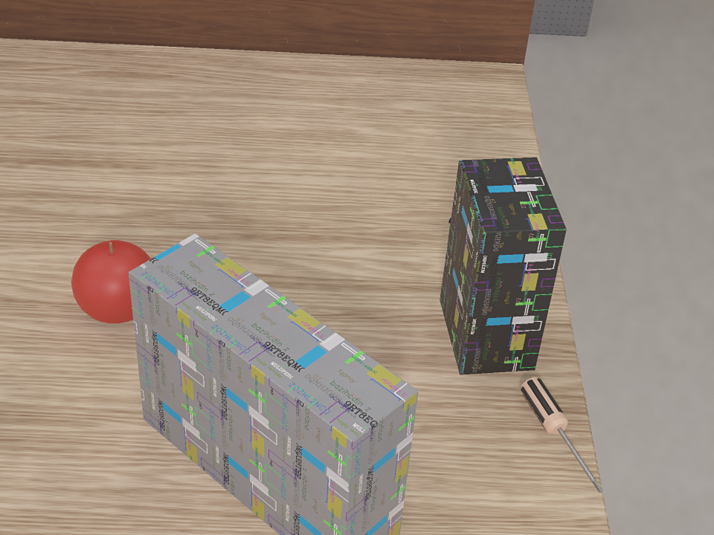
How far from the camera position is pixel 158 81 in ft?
4.269

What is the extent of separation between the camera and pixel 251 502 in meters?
0.868

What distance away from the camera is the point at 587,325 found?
222.6cm

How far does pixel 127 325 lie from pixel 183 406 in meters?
0.168

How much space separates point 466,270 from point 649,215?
64.46 inches

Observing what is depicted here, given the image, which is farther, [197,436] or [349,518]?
[197,436]

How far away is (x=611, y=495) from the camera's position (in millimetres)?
1927

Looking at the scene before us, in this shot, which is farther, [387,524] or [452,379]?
[452,379]

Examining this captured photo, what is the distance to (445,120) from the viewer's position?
4.178 ft

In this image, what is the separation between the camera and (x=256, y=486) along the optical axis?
0.849 meters

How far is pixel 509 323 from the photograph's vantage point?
95.7 centimetres

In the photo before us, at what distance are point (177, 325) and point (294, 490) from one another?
0.461 feet

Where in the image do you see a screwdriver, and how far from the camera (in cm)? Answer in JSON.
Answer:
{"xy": [550, 416], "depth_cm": 93.9}

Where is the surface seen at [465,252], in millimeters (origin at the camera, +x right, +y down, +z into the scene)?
(88, -12, 946)

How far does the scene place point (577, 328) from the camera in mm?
2220

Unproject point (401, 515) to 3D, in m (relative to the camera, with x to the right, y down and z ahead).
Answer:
(0.032, 0.179, 0.848)

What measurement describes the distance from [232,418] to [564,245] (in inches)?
65.48

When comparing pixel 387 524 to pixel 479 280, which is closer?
pixel 387 524
